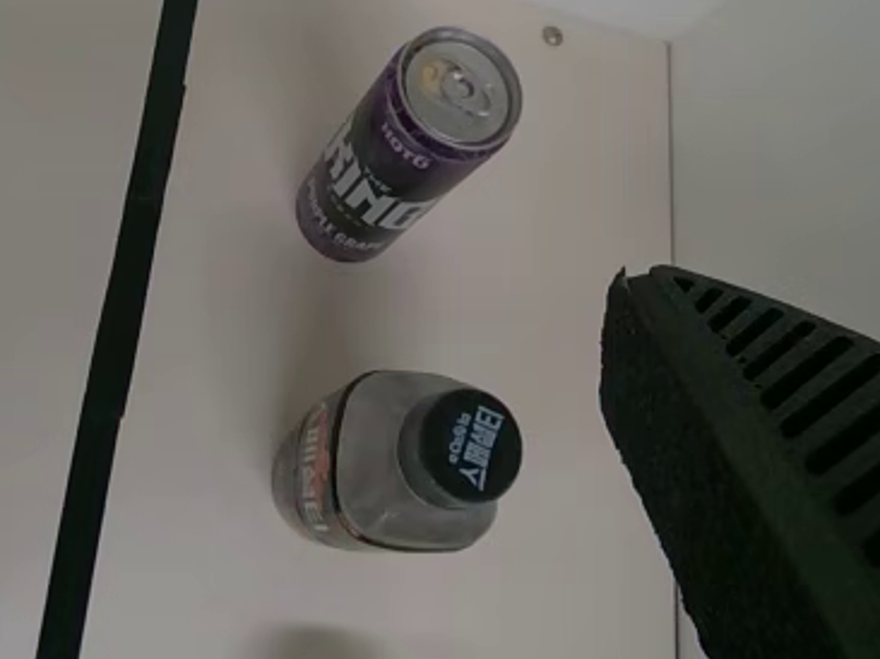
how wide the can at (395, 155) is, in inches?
The can at (395, 155): about 2.1 inches.

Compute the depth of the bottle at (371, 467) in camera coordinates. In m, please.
It's roughly 0.339 meters from the lens.

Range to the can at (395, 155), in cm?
About 38.7 centimeters from the camera.

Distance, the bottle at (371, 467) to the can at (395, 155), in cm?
Roughly 12.6 centimeters in a straight line.

